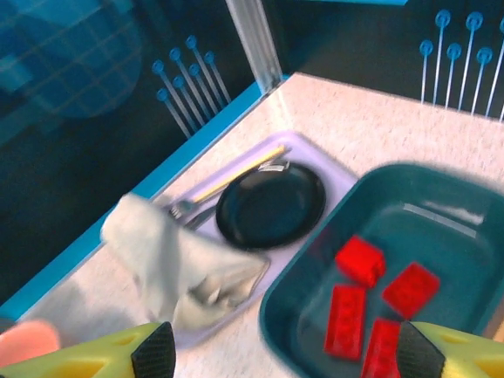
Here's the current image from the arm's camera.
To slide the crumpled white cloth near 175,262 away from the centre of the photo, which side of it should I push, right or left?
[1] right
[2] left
[1]
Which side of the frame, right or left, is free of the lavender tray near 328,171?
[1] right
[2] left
[2]
